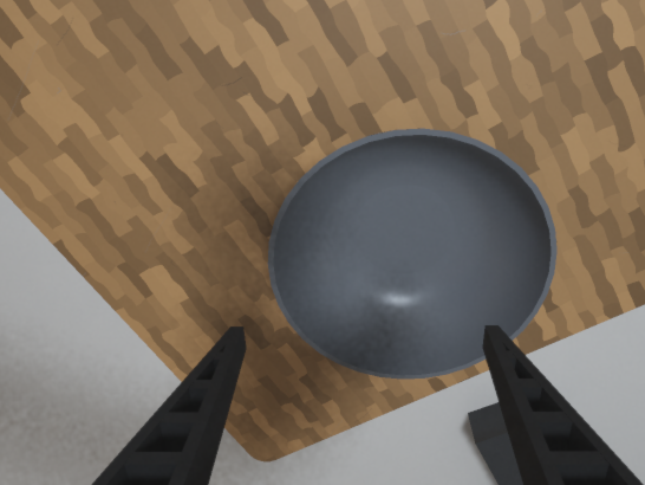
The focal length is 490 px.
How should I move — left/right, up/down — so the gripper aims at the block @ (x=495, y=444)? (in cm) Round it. right 9 centimetres / down 19 centimetres
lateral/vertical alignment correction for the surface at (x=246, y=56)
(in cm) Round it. left 6 centimetres / up 7 centimetres
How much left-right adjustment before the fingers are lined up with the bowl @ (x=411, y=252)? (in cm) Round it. right 3 centimetres
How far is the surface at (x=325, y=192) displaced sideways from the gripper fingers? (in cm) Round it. left 2 centimetres
